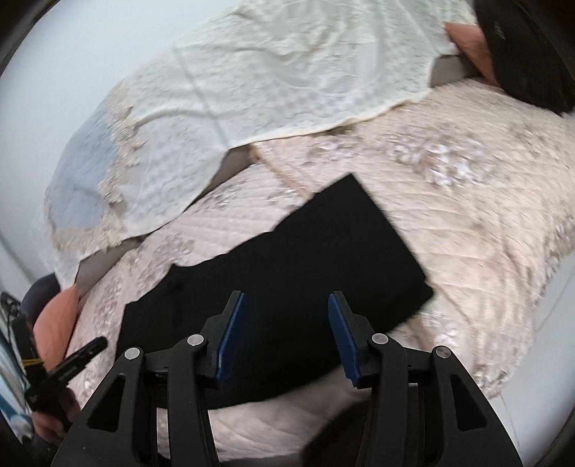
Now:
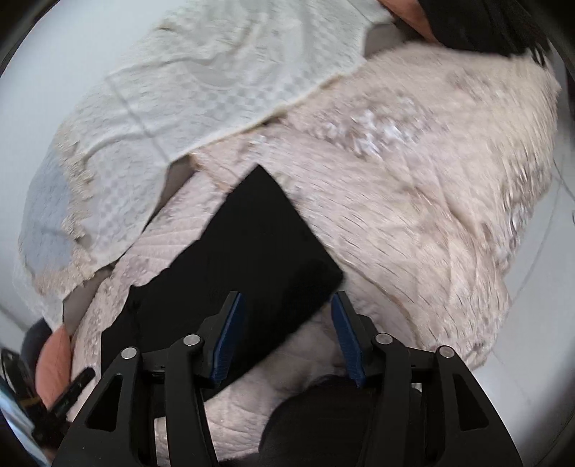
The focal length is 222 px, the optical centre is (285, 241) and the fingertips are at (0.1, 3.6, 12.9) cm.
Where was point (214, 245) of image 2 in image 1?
[287, 241]
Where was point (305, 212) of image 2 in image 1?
[397, 228]
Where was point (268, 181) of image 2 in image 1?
[357, 191]
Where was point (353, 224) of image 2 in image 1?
[437, 249]
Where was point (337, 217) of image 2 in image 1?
[422, 239]
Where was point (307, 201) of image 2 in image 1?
[394, 219]
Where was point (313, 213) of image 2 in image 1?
[402, 231]
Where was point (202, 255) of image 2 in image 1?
[271, 248]
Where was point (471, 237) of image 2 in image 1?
[519, 278]
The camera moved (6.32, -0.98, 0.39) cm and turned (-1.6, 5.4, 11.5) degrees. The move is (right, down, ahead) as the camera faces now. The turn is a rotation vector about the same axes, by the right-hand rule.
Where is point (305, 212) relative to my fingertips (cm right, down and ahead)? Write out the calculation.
Same point in image 1: (397, 228)
Lens distortion: too large to triangulate
Depth ≈ 20.8 cm
Right of the camera = (x − centre x) × depth ÷ focal length = (305 − 285) × 20.8 ÷ 222 = 1.9 cm
Down from the camera = (y − centre y) × depth ÷ focal length = (212 − 241) × 20.8 ÷ 222 = -2.7 cm
Offset = (right, down, depth) − fingertips = (1.9, -2.7, 20.8) − (0.1, 3.6, 12.9) = (1.8, -6.3, 7.9) cm
Is that point where the fingertips would close? no
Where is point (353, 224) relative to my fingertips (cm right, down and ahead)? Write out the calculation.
Same point in image 1: (437, 249)
Lens distortion: too large to triangulate
Depth ≈ 17.3 cm
Right of the camera ≈ 5.5 cm
Down from the camera ≈ -1.4 cm
Offset = (right, down, depth) − fingertips = (5.5, -1.4, 17.3) − (0.1, 3.6, 12.9) = (5.4, -5.0, 4.4) cm
Is that point where the fingertips would close? no
